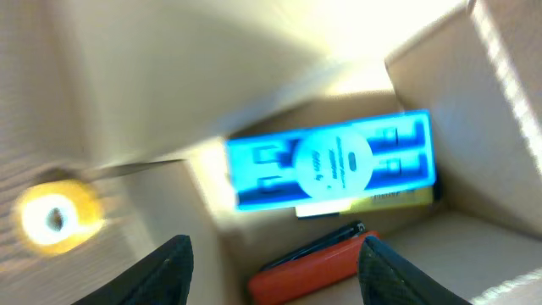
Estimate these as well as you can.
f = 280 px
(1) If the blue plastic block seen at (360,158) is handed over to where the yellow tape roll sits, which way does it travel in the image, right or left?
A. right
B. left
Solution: B. left
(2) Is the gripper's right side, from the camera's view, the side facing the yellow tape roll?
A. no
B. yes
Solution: A. no
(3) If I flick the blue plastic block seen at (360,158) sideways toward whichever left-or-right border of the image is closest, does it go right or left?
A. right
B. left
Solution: A. right
